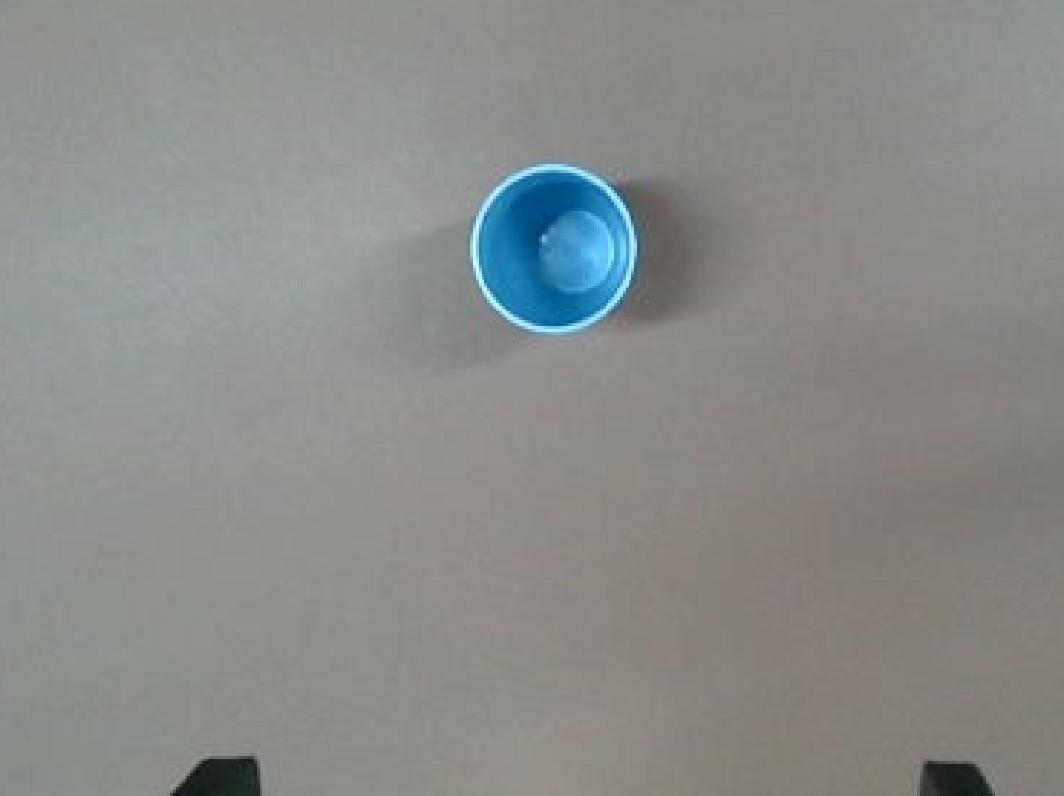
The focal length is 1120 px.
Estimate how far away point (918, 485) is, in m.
0.640
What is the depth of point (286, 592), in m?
0.650
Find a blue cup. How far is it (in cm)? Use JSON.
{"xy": [552, 235], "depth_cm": 61.9}
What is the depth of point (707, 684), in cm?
65.7
